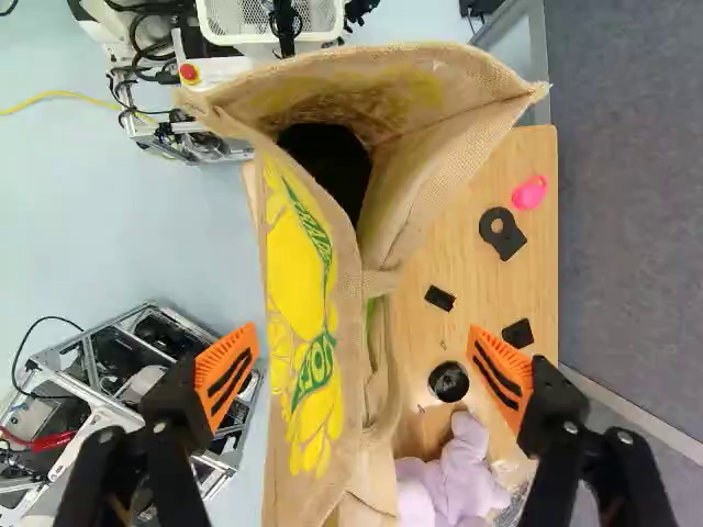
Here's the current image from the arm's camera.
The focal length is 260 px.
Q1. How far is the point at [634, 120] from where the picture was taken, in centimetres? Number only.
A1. 45.2

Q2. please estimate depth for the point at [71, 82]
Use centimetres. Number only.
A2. 89.0

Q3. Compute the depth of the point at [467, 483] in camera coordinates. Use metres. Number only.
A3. 0.515

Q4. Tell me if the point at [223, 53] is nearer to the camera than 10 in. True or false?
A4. false

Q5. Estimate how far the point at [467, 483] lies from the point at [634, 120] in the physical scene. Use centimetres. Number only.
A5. 74.9

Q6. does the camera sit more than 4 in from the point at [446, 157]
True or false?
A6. true

